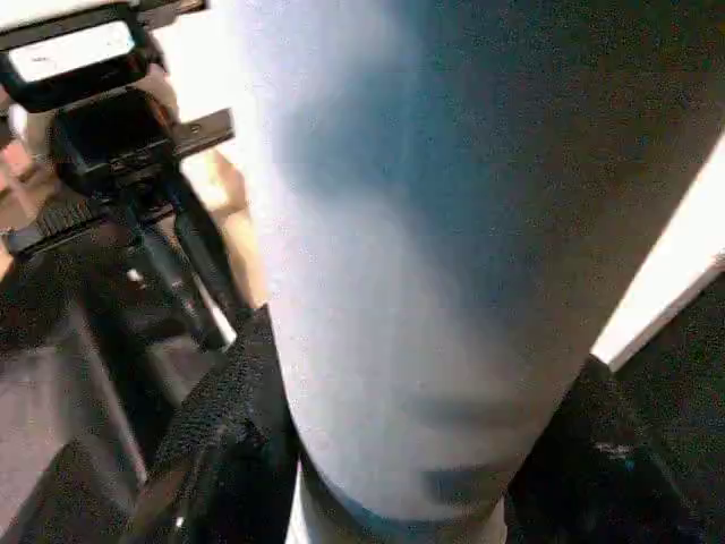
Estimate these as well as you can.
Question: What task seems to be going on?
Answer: A gripper seems to be holding or moving a large pale blue-white cylinder.

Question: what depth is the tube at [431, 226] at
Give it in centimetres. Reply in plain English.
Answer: Around 4.3 centimetres.

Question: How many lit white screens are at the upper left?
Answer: One

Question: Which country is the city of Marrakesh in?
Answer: Marrakesh is in Morocco.

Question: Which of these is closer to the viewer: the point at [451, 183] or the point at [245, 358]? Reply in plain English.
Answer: The point at [451, 183] is the nearer one.

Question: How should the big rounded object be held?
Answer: Firmly, from both sides

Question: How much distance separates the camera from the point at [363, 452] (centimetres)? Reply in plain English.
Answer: The camera is 6.7 centimetres from the point at [363, 452].

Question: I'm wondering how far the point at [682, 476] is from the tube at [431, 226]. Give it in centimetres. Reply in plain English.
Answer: It's about 5.1 centimetres.

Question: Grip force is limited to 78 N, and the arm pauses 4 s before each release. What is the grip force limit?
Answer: 78 N

